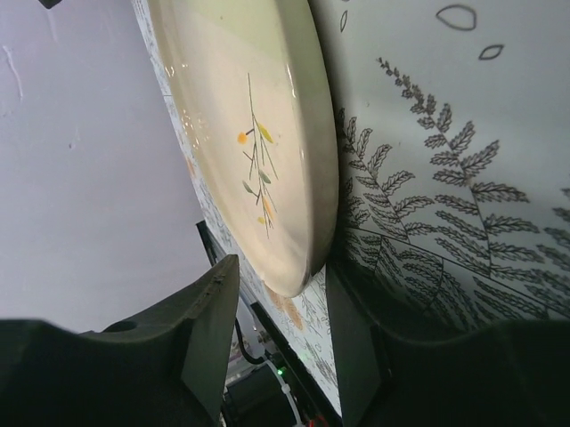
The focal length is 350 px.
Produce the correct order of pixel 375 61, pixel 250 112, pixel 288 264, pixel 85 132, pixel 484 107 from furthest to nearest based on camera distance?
pixel 85 132 > pixel 288 264 > pixel 250 112 > pixel 375 61 > pixel 484 107

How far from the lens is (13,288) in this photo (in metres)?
0.477

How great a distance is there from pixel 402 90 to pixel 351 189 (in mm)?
42

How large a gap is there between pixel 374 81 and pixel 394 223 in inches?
1.58

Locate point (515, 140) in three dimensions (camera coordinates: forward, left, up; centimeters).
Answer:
(6.1, -4.0, 1.4)

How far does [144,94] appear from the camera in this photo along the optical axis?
17.82 inches

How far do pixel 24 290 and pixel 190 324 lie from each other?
0.539 metres

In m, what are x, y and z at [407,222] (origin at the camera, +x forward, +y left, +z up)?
(0.097, -0.034, -0.002)

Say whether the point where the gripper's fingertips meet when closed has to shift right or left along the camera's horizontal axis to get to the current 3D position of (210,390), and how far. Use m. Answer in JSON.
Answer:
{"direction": "left", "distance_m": 0.018}

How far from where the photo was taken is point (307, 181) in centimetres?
10.8

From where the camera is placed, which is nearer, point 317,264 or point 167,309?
point 167,309

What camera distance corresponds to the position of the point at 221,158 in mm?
231

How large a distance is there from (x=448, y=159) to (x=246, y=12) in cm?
9.4

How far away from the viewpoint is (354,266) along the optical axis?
0.444 ft

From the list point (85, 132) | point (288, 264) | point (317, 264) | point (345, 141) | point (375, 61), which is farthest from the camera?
point (85, 132)

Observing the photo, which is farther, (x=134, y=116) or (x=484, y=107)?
(x=134, y=116)

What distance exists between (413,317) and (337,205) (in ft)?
0.183

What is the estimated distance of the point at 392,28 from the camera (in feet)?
0.248

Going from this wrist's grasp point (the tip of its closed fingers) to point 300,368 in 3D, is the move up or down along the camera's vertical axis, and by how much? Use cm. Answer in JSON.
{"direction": "down", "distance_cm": 11.4}

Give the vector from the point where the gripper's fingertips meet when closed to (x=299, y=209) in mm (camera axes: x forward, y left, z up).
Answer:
(0, -7, 22)

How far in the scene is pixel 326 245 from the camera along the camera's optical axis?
0.124m

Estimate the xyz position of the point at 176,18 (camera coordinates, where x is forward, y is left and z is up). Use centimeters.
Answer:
(19.9, 6.2, 11.4)

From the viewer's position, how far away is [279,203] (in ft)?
0.543

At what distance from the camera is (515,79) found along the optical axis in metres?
0.057

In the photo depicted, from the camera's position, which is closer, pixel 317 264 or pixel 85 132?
pixel 317 264

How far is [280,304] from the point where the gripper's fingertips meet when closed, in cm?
13.8

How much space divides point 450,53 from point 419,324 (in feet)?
0.181
